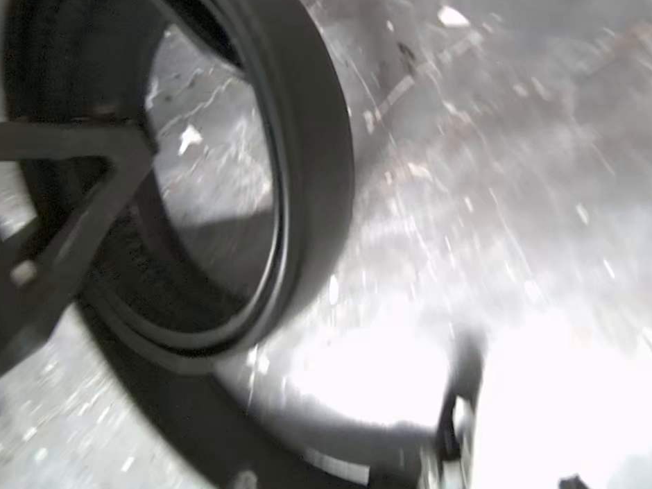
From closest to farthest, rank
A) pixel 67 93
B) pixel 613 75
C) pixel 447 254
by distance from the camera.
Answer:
pixel 613 75 → pixel 447 254 → pixel 67 93

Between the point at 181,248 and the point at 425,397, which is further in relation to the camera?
the point at 181,248

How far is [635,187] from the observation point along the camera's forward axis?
0.135 m

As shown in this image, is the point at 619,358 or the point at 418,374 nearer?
the point at 619,358

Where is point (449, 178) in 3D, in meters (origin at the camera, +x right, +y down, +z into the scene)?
(0.044, -0.022, 0.160)

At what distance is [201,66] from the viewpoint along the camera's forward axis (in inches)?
7.52

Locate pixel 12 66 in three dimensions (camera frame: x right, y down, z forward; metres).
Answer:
(-0.102, -0.056, 0.180)

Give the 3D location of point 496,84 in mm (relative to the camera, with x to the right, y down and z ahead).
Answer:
(57, -50, 147)

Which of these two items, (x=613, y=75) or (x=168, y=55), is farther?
(x=168, y=55)

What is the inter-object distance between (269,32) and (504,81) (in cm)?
7.6

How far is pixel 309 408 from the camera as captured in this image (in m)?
0.205

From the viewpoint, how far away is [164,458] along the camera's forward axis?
244 millimetres

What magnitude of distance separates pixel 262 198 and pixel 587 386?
139mm

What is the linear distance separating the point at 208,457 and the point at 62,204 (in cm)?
10.6

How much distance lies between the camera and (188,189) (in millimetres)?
205

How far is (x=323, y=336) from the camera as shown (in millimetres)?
194

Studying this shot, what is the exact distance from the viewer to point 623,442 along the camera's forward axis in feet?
0.501

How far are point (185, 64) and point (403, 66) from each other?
8.7 centimetres

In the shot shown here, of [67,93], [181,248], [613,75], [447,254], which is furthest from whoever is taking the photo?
[181,248]

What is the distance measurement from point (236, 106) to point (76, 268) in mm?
75

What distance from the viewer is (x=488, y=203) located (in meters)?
0.156

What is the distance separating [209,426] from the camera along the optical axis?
212 millimetres

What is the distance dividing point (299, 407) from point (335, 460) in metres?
0.026
